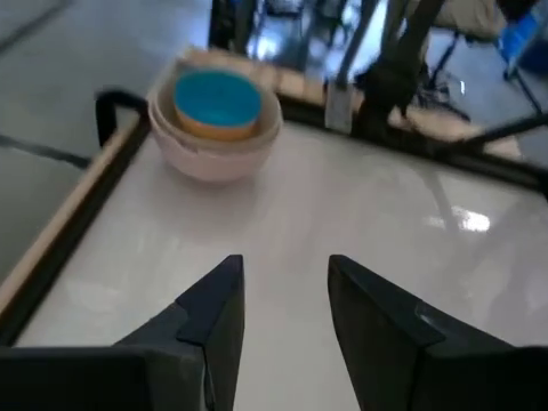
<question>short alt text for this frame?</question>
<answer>Gripper over a white table with stacked bowls</answer>
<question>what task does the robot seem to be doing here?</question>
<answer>Possibly stacking or unstacking bowls</answer>
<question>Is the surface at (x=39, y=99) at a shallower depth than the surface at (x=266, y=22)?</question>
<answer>yes</answer>
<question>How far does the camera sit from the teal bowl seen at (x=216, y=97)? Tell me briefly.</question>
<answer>It's roughly 48.4 centimetres from the lens.</answer>
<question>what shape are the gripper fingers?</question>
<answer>They're dark, angular wedges that taper towards the tips.</answer>
